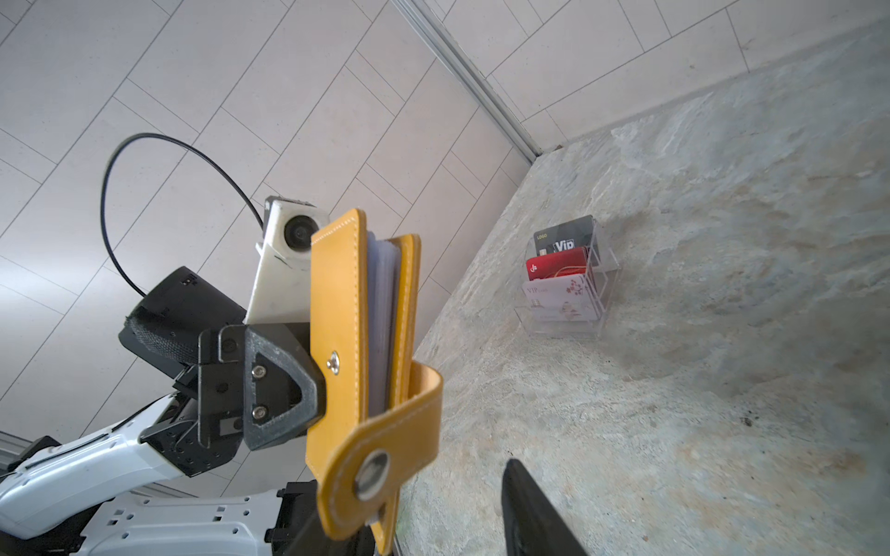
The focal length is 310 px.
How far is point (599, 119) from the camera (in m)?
0.604
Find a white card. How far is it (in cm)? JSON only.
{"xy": [559, 298], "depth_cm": 38.7}
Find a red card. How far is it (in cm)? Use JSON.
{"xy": [554, 265], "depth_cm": 39.7}
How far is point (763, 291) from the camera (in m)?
0.259
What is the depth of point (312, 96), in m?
0.616
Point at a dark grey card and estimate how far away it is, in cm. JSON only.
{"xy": [563, 237], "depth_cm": 39.9}
